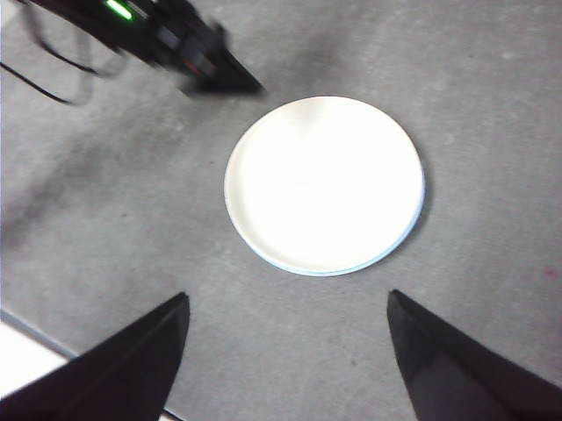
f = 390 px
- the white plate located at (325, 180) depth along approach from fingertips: 32 cm
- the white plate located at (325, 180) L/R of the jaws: right
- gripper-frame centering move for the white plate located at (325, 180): 4 cm right; 6 cm down
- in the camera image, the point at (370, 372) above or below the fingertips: below
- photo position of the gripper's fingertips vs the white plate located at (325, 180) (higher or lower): lower
